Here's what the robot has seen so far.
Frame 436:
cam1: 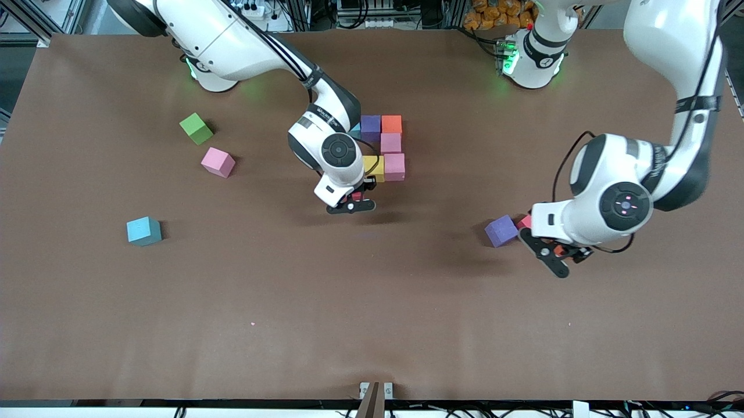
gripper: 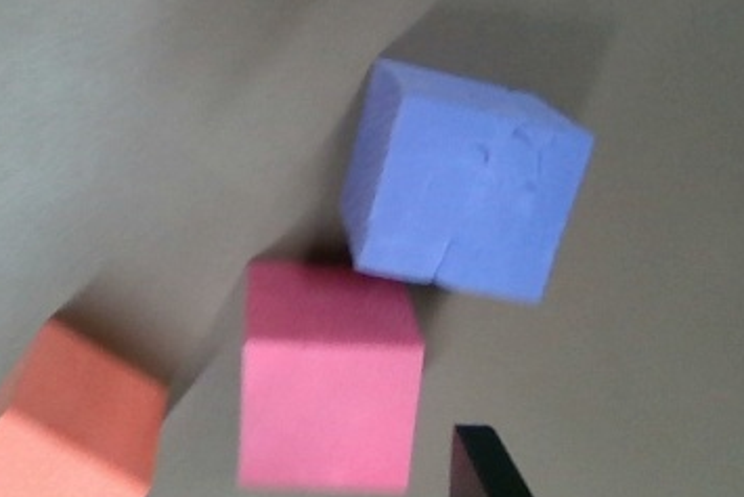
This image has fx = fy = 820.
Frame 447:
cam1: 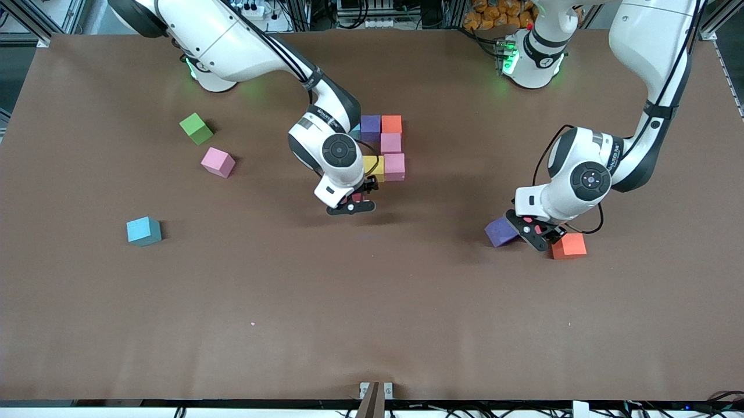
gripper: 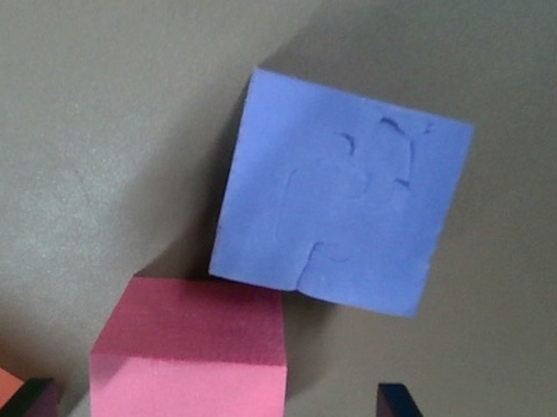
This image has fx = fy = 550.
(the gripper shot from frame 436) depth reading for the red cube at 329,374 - 27.4 cm.
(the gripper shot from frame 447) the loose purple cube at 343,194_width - 6.2 cm.
